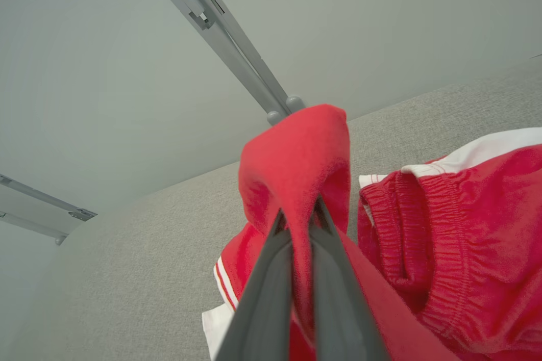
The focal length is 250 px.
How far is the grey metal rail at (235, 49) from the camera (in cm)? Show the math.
Physical size ≈ 7.2 cm
Opposite edges: (222, 60), (249, 39)
Size in the image = √((249 - 222)² + (60 - 39)²) = 34 px
Depth = focal length · physical size / size in the image = 250 · 7.2 / 34 = 52.9 cm
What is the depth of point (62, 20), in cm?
43.8
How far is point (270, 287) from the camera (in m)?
0.07
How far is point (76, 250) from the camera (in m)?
0.43
